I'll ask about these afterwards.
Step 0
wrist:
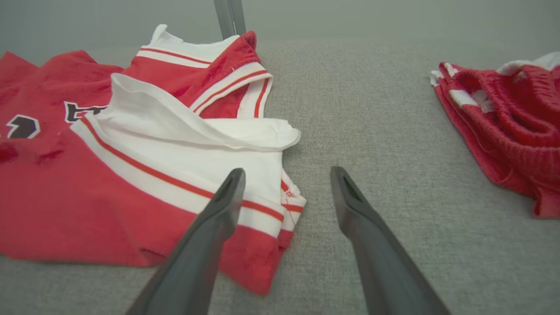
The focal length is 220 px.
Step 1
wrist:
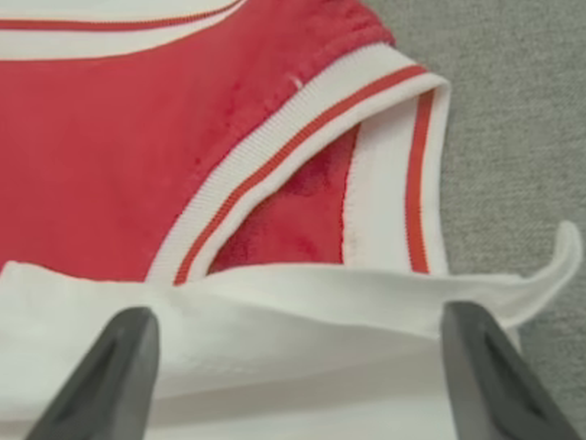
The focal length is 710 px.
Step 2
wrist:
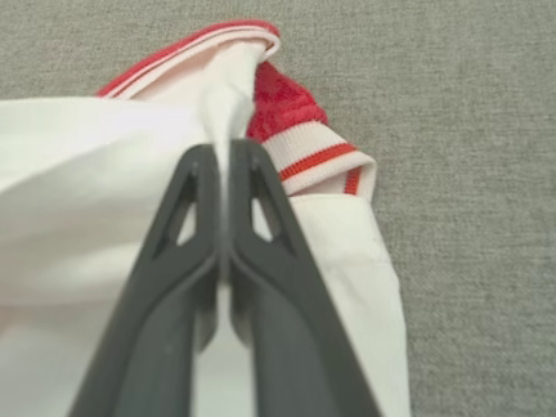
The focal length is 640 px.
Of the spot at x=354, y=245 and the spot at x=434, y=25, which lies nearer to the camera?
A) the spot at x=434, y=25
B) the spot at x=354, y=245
B
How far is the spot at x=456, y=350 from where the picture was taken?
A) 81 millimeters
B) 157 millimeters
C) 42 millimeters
B
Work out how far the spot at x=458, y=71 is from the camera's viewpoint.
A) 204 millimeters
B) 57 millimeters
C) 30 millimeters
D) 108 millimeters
A
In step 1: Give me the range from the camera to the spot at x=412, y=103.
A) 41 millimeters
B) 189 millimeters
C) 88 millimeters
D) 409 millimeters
B
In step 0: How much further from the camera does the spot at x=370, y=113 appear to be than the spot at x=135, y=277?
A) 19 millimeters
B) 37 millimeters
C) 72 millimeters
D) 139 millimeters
C
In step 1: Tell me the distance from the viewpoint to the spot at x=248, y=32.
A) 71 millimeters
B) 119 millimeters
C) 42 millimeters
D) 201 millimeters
D
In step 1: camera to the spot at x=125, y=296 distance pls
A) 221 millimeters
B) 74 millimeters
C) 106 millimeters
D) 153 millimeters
D
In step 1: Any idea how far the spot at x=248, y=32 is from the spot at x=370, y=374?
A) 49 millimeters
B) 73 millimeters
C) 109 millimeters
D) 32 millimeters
C
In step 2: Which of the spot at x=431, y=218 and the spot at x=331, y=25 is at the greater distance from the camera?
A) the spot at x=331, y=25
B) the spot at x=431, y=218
A
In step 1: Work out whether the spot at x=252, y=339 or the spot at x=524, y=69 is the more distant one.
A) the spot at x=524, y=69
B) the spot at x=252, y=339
A
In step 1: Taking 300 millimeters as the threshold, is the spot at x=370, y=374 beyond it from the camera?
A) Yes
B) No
B
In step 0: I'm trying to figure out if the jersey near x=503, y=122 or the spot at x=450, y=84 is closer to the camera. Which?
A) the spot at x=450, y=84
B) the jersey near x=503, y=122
B
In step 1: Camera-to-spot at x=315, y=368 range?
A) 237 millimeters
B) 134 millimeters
B
